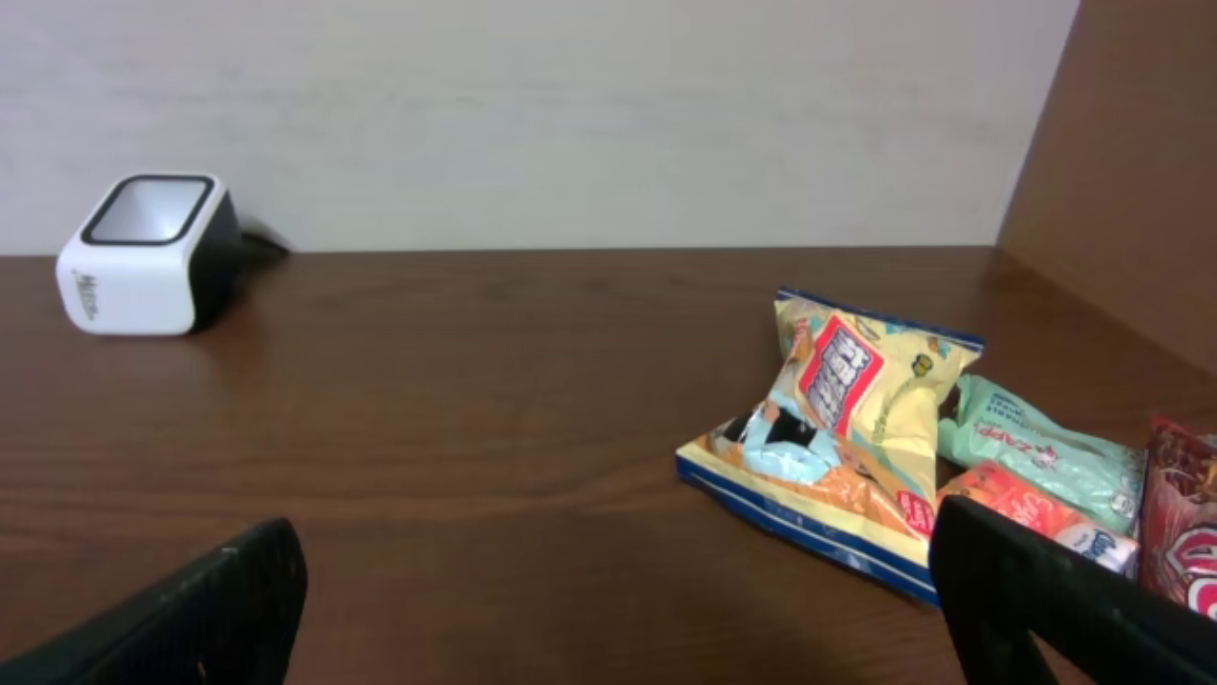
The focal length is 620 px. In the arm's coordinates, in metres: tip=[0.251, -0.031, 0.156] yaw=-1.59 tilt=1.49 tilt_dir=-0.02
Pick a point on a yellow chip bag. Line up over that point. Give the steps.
Yellow chip bag: at (818, 465)
Where the gripper would land: below the image
Gap right in the image: about 0.103 m
Gap up in the image: about 0.154 m
Image right, in the arm's axes = (cos(yaw), sin(yaw)) = (cos(-1.59), sin(-1.59)) = (-0.019, -1.000)
Image up, in the arm's axes = (-sin(yaw), cos(yaw)) = (1.000, -0.019)
Move = gap right * image right + gap up * image up = 0.103 * (-0.019, -1.000) + 0.154 * (1.000, -0.019) = (0.152, -0.106) m
Goal = tip + move = (0.251, -0.031) + (0.152, -0.106) = (0.403, -0.137) m
Distance to move = sqrt(0.152^2 + (-0.106)^2) = 0.185 m
Lined up before the move (within 0.02 m)? 0.185 >= 0.02, so no
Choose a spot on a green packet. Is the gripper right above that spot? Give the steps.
Green packet: at (1088, 469)
Where the gripper would land: below the image
Gap right in the image: about 0.260 m
Gap up in the image: about 0.183 m
Image right, in the arm's axes = (cos(yaw), sin(yaw)) = (cos(-1.59), sin(-1.59)) = (-0.019, -1.000)
Image up, in the arm's axes = (-sin(yaw), cos(yaw)) = (1.000, -0.019)
Move = gap right * image right + gap up * image up = 0.260 * (-0.019, -1.000) + 0.183 * (1.000, -0.019) = (0.178, -0.263) m
Goal = tip + move = (0.251, -0.031) + (0.178, -0.263) = (0.429, -0.294) m
Distance to move = sqrt(0.178^2 + (-0.263)^2) = 0.318 m
Lined up (within 0.02 m)? 0.318 >= 0.02, so no
